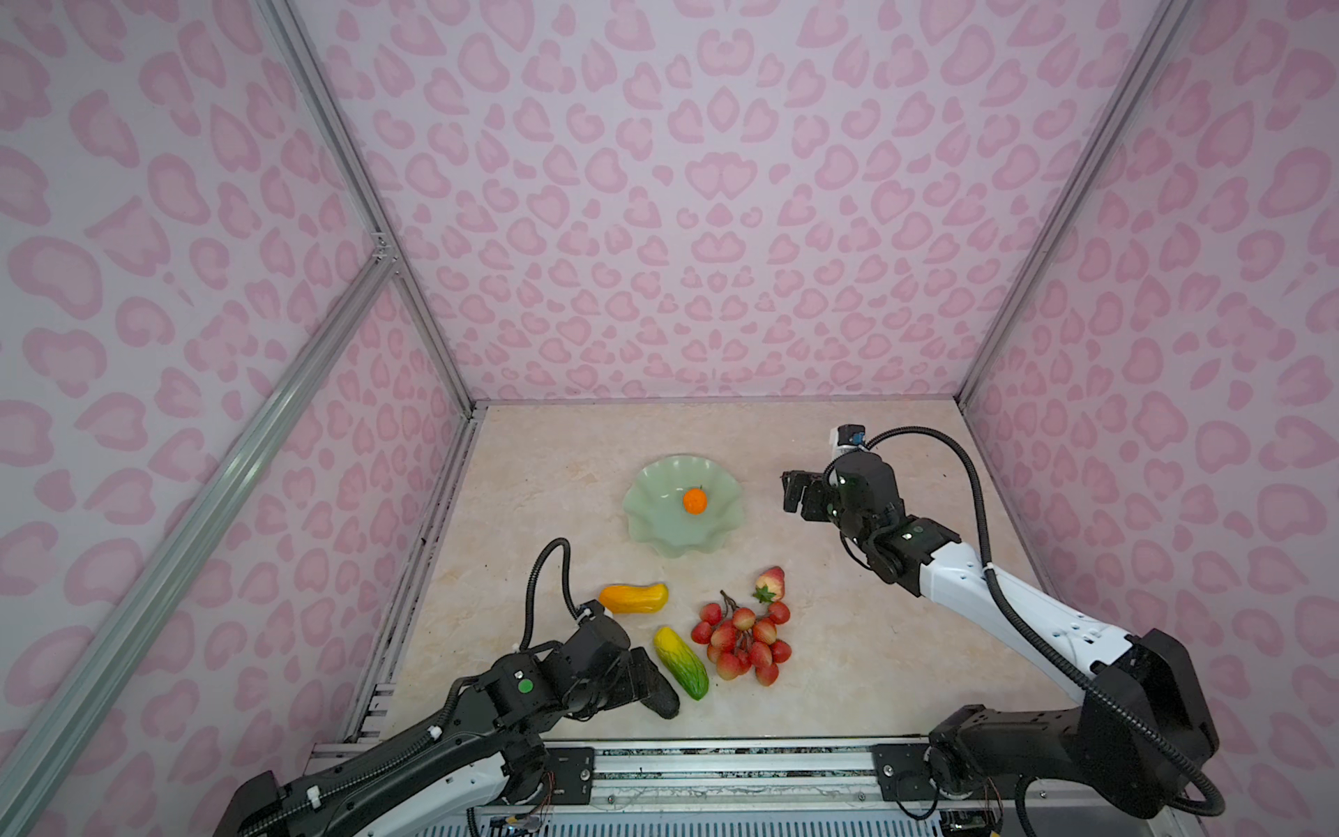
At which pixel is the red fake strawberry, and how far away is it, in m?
(770, 584), 0.890 m
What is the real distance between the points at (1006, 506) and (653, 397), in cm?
81.0
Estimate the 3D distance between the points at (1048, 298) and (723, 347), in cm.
63.4
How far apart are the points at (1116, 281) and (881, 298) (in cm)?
37.4
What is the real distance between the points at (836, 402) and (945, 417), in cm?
25.0
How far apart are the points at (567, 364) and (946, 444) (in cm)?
82.4
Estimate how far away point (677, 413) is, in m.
1.215
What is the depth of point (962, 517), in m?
1.035
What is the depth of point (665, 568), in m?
0.959
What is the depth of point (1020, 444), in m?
1.086
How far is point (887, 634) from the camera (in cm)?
88.3
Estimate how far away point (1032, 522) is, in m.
1.052
